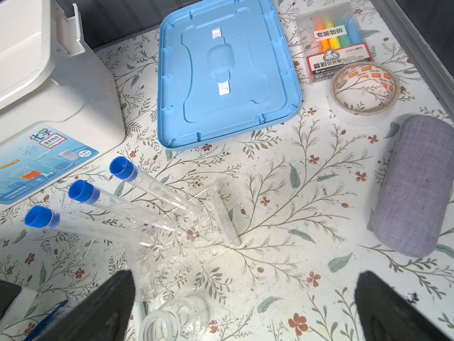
<question>How much farther forward along the tool axis is the blue-capped test tubes near (82,191) than the fingertips in mm?</question>
<answer>93 mm</answer>
<question>Tell me the sideways offset of the blue-capped test tubes near (82,191) relative to the end effector. Report lengths in mm.</question>
<answer>130 mm left</answer>
